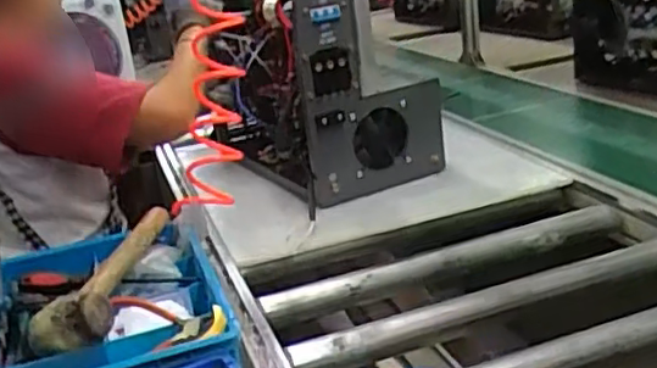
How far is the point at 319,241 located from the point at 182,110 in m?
0.318

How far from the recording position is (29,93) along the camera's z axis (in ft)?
3.969

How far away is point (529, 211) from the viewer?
138.5 centimetres

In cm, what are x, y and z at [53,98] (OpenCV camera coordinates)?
(-44.2, -13.8, 120.8)

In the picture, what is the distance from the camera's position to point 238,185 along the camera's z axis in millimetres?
1585

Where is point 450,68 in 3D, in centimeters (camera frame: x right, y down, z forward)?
(39.5, -37.4, 247.6)

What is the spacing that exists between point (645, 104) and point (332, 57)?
0.896 meters

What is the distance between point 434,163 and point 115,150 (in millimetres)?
605

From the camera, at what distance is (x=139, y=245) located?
1.028 metres

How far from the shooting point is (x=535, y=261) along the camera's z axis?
4.086 ft

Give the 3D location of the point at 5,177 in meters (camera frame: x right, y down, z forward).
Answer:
(-0.530, -0.011, 1.237)

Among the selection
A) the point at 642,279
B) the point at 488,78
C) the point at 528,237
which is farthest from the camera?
the point at 488,78

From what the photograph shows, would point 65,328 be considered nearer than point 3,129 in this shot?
Yes

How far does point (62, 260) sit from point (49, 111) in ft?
0.941

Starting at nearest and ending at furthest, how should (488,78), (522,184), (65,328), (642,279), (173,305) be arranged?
(65,328) < (173,305) < (642,279) < (522,184) < (488,78)

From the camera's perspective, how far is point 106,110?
118.7 cm

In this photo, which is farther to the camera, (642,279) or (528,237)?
(528,237)

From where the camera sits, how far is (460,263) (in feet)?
3.901

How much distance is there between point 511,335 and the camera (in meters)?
1.071

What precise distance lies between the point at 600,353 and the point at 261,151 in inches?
36.38

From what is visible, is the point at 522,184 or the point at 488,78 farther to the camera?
the point at 488,78

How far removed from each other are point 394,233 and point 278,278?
21.5 cm

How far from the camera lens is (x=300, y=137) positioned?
1.510m
